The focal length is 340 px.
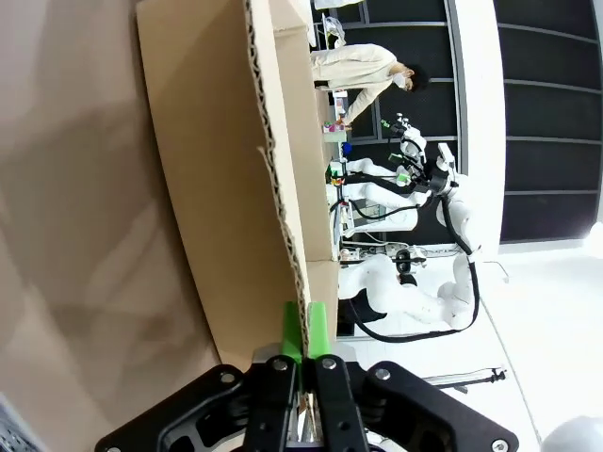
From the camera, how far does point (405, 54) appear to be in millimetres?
4208

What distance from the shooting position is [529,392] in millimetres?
2539

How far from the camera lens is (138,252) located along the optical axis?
214 mm

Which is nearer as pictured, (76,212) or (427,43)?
(76,212)

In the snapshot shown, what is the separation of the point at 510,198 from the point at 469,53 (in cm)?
229.9

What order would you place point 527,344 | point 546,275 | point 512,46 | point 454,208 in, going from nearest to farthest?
1. point 454,208
2. point 527,344
3. point 512,46
4. point 546,275

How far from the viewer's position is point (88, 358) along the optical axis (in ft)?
0.512

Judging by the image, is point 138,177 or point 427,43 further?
point 427,43

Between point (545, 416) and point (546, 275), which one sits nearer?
point (545, 416)

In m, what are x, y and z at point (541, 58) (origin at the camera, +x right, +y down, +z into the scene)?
(3.523, -2.527, 3.668)

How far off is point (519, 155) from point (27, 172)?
219.04 inches

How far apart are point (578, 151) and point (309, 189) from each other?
19.096ft

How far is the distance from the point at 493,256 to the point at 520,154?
1.696 metres

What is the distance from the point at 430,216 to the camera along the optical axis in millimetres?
5192

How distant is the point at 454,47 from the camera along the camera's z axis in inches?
155.63

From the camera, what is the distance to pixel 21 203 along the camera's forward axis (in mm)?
120

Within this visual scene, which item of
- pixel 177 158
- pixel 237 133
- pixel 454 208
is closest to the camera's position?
pixel 237 133

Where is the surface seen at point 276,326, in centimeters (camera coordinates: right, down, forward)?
(-1.9, 7.2, 25.3)

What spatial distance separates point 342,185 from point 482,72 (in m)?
3.182

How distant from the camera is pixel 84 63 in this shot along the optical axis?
15.5 cm

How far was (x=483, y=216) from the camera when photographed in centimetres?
476.0

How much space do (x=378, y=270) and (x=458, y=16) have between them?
433.6 cm

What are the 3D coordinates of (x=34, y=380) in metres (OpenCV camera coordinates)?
(-0.127, 0.071, 0.115)
